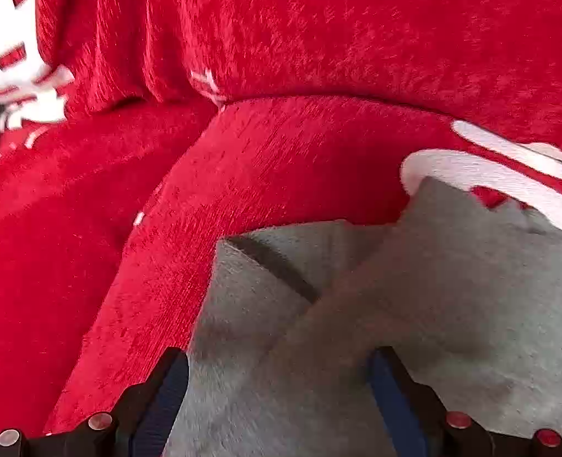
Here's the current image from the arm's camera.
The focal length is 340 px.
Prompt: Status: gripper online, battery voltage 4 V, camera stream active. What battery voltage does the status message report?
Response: 4 V

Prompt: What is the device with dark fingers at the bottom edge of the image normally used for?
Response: It is normally used for grasping and holding objects.

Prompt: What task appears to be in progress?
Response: Apparently handling a piece of fabric.

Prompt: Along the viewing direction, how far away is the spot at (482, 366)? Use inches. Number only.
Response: 4.3

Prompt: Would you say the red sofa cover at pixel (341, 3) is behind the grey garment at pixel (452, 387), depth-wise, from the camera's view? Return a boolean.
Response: true

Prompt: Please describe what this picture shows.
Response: A grey piece of fabric lies on a plush red covering with white markings, with the dark tips of a gripper visible along the bottom edge.

